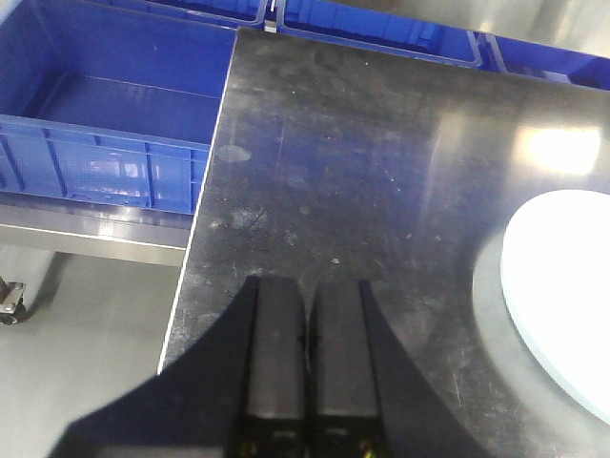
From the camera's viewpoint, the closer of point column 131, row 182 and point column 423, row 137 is point column 423, row 137.
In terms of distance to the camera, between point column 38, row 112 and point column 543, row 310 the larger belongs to point column 38, row 112.
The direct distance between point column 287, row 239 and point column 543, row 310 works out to 0.168 metres.
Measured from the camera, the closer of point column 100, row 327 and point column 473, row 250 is point column 473, row 250.
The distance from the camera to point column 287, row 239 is 0.310 metres.
